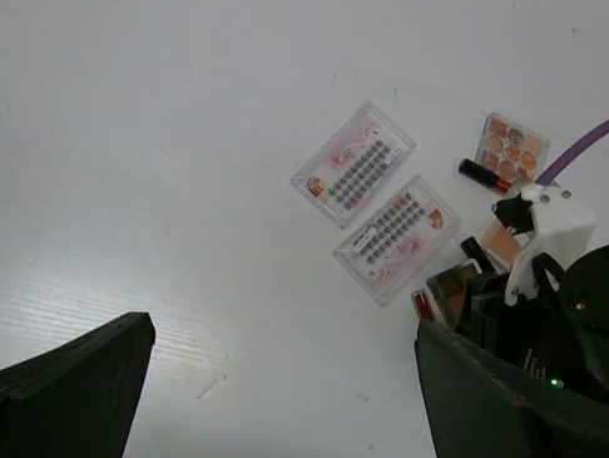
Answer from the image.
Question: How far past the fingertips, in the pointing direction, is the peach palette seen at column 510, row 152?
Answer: 33.4 centimetres

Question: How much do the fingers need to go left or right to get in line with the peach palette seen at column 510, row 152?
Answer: 21.8 centimetres to the right

